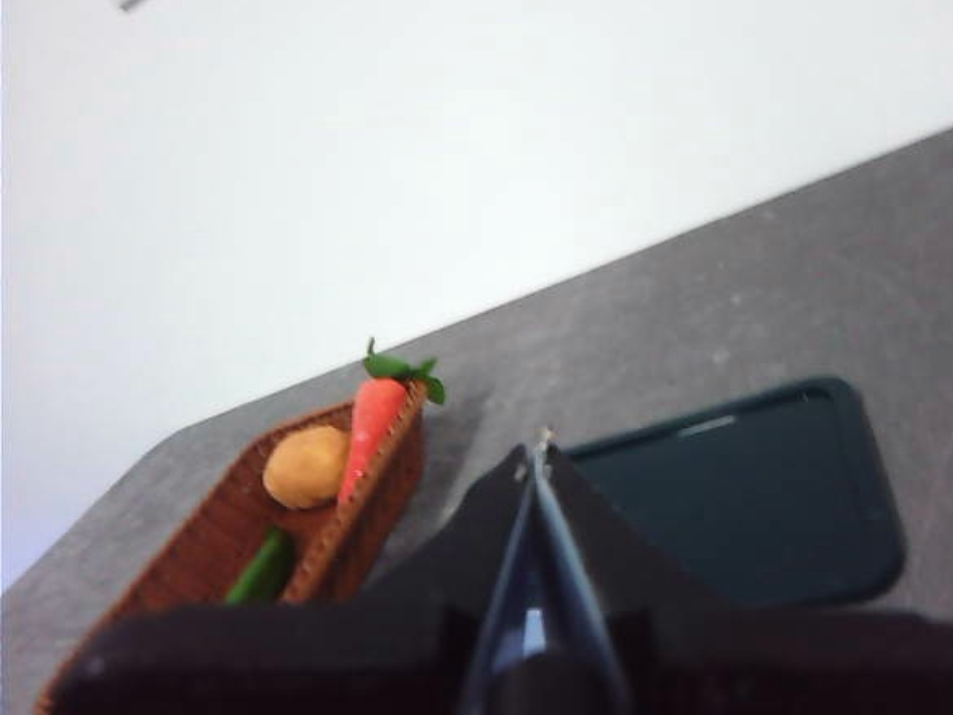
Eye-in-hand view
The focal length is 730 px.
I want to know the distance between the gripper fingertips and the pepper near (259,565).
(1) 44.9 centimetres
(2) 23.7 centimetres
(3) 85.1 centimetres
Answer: 1
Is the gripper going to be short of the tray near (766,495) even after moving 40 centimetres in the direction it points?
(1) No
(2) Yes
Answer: 1
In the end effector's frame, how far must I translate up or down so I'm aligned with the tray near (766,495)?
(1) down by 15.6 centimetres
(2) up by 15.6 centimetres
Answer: 1
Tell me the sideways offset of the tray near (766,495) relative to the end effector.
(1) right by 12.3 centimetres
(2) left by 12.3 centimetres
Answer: 1
